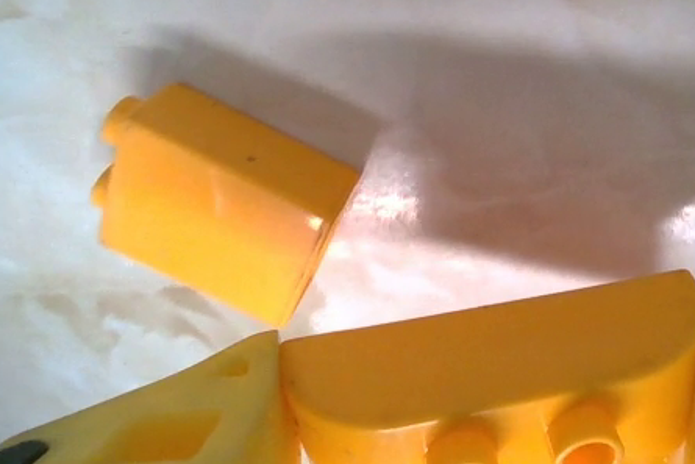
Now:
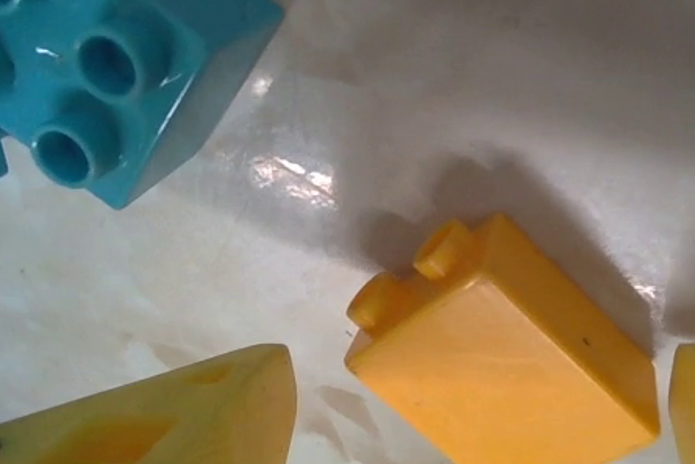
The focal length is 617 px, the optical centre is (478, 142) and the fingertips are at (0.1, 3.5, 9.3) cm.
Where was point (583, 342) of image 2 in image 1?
[247, 160]
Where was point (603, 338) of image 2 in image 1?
[270, 150]
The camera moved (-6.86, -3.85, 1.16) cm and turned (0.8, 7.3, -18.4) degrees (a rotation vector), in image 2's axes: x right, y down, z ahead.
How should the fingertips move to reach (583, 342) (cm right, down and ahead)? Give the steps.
In image 1: (247, 160)
Lens distortion: small
Without the rotation = (247, 160) rotated by (-0.8, -7.3, 18.4) degrees = (159, 79)
Shift in x = 159 - 583 = -424 px
Pixels from centre = 159 - 478 = -319 px
Depth = (focal length · move right - pixels from centre · move ahead) / shift = (617 · (-6.86) - (-319) · 1.16) / (-424) = (-4232.62 - (-370.04)) / (-424) = -3862.58 / (-424) = 9.1 cm
Right of the camera = (x - centre x) · depth / focal length = (583 - 478) · 9.1 / 617 = 1.5 cm
Down from the camera = (y - centre y) · depth / focal length = (342 - 142) · 9.1 / 617 = 2.9 cm
From the fingertips = (right, down, depth) - fingertips = (1.5, 2.9, 9.1) - (0.1, 3.5, 9.3) = (1.4, -0.6, -0.2) cm
Between the fingers? yes
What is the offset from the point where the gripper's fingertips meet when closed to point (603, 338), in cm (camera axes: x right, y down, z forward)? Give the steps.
In image 1: (270, 150)
Lens distortion: small
Without the rotation = (270, 150) rotated by (-0.8, -7.3, 18.4) degrees = (187, 77)
Shift in x = 187 - 603 = -416 px
Pixels from centre = 187 - 478 = -291 px
Depth = (focal length · move right - pixels from centre · move ahead) / shift = (617 · (-6.86) - (-291) · 1.16) / (-416) = (-4232.62 - (-337.56)) / (-416) = -3895.06 / (-416) = 9.4 cm
Right of the camera = (x - centre x) · depth / focal length = (603 - 478) · 9.4 / 617 = 1.9 cm
Down from the camera = (y - centre y) · depth / focal length = (338 - 142) · 9.4 / 617 = 3.0 cm
From the fingertips = (right, down, depth) - fingertips = (1.9, 3.0, 9.4) - (0.1, 3.5, 9.3) = (1.8, -0.5, 0.1) cm
Between the fingers? yes
